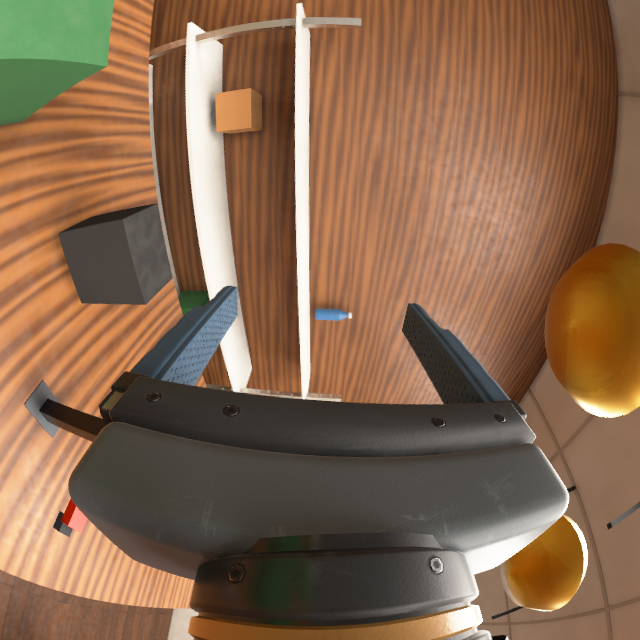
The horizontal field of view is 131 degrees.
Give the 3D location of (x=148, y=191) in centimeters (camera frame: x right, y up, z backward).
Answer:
(-59.1, 44.3, -76.8)

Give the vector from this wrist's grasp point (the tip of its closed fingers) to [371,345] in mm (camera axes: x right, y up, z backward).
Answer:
(289, -152, -1348)

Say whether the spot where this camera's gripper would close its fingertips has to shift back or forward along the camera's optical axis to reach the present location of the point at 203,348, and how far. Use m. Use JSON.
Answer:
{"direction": "back", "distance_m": 0.069}

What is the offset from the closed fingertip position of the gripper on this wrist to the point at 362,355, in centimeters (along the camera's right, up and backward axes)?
(24.5, -21.4, -139.4)

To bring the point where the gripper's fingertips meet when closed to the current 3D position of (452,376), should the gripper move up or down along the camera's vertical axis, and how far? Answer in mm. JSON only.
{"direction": "down", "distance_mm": 37}

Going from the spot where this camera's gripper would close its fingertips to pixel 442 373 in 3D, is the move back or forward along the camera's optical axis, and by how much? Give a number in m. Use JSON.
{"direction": "back", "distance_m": 0.069}

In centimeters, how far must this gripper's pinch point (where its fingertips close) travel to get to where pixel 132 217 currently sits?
44.1

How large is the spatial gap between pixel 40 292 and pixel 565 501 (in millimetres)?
780

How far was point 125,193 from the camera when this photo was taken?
65.3cm

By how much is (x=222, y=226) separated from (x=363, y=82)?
857 mm

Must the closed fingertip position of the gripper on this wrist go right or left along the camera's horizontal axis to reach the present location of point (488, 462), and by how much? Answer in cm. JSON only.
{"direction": "right", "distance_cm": 4.2}

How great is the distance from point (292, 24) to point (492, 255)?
1318mm

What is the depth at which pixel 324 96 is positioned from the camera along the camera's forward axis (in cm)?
86.8

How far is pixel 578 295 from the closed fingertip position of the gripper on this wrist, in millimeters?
506

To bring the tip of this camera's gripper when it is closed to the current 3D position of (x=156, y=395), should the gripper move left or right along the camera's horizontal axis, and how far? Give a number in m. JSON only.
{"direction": "left", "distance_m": 0.049}

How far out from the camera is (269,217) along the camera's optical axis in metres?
1.18

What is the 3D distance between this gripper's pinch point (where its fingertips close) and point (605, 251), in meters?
0.58

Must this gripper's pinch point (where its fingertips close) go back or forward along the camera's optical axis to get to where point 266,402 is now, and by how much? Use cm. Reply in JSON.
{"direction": "back", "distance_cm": 13.3}

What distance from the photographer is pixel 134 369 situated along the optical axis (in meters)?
0.09

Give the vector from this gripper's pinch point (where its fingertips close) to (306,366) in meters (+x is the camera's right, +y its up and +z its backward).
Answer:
(-0.070, -0.242, -1.185)
